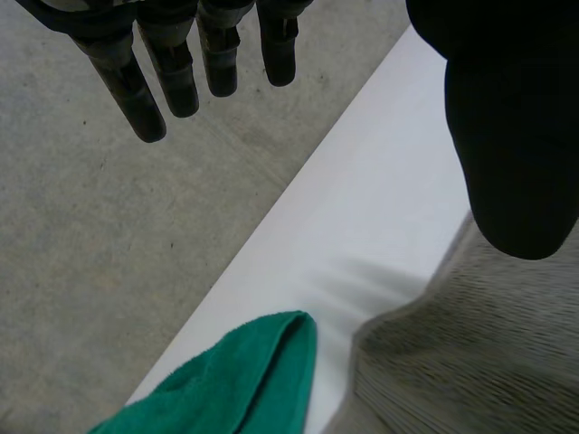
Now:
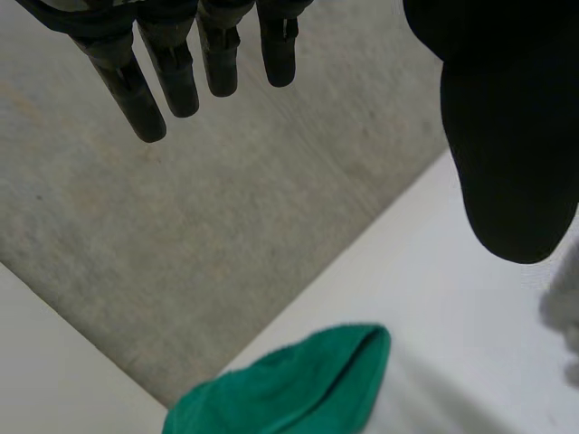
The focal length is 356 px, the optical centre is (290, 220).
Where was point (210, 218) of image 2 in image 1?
[82, 215]
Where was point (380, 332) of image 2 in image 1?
[303, 320]
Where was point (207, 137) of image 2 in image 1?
[58, 113]
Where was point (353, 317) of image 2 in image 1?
[271, 306]
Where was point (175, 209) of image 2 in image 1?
[30, 211]
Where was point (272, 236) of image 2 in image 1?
[168, 225]
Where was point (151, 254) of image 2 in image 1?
[5, 274]
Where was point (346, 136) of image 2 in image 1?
[238, 97]
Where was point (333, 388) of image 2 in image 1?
[255, 404]
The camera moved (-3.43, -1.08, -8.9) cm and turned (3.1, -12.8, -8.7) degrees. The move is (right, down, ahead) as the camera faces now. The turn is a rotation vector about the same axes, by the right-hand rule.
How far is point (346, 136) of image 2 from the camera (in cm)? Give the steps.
Same point in image 1: (238, 97)
Lens distortion: small
Without the rotation = (238, 97) rotated by (-3.1, 12.8, 8.7) degrees = (335, 118)
Parallax in y = 118 − 136 = -18 px
Pixels from centre = 118 − 220 = -102 px
Depth = (focal length × move down − pixels from centre × move ahead) ÷ parallax = (356 × (-1.08) − (-102) × (-8.9)) ÷ (-18) = (-384.48 − 907.8) ÷ (-18) = -1292.28 ÷ (-18) = 71.8 cm
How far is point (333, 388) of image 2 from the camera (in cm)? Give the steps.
Same point in image 1: (255, 404)
Lens distortion: small
Without the rotation = (255, 404) rotated by (-3.1, 12.8, 8.7) degrees = (305, 426)
Parallax in y = 426 − 388 = 38 px
Pixels from centre = 426 − 220 = 206 px
Depth = (focal length × move down − pixels from centre × move ahead) ÷ parallax = (356 × (-1.08) − 206 × (-8.9)) ÷ 38 = (-384.48 − (-1833.4)) ÷ 38 = 1448.92 ÷ 38 = 38.1 cm
